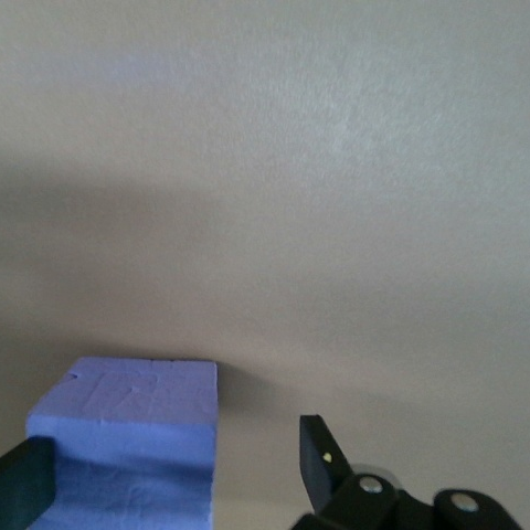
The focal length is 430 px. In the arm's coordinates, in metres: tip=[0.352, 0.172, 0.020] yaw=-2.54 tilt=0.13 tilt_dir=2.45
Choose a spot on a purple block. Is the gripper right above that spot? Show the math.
Purple block: pixel (131, 436)
Spot straight below the gripper: (175, 422)
Gap right in the image: about -0.013 m
Gap up in the image: about 0.013 m (as if seen from straight overhead; perspective puts the point's pixel below the landing spot)
Image right, in the arm's axes = (cos(yaw), sin(yaw)) = (cos(-2.54), sin(-2.54)) = (-0.824, -0.566)
Image up, in the arm's axes = (-sin(yaw), cos(yaw)) = (0.566, -0.824)
Move = gap right * image right + gap up * image up = -0.013 * (-0.824, -0.566) + 0.013 * (0.566, -0.824) = (0.018, -0.003) m
Target = tip + move = (0.352, 0.172) + (0.018, -0.003) = (0.370, 0.169) m
Distance to move = sqrt(0.018^2 + (-0.003)^2) = 0.018 m
Lined up (within 0.02 m)? 0.018 < 0.02, so yes
